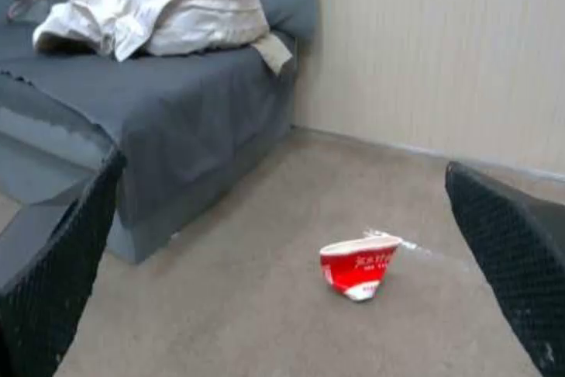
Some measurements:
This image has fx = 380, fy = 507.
- the crushed red-and-white paper cup near (358, 265) width estimate: 4.4 inches
- the crushed red-and-white paper cup near (358, 265) distance to camera: 28.3 inches
